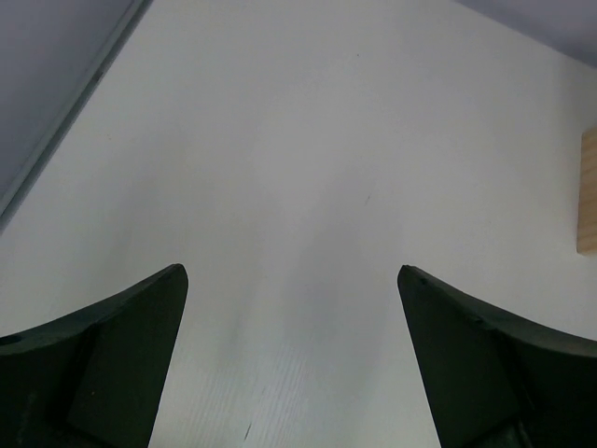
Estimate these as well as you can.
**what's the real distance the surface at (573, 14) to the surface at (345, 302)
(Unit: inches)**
22.4 in

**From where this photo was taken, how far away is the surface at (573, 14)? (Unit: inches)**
21.7 in

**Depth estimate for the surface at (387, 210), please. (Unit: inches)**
17.2 in

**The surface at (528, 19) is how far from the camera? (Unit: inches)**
22.7 in

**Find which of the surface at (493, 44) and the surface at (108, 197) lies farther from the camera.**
the surface at (493, 44)

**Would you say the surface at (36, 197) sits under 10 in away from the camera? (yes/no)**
no

